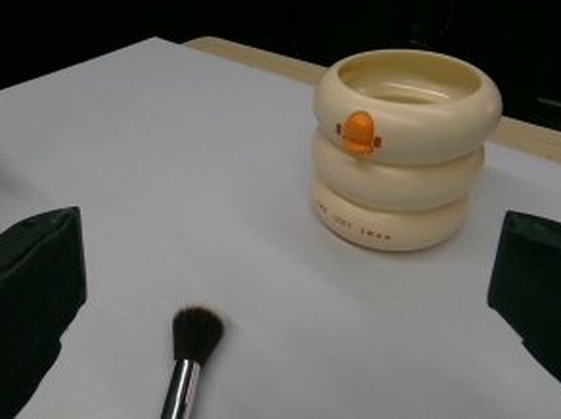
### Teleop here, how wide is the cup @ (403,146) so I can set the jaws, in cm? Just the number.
10

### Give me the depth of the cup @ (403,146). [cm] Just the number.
21

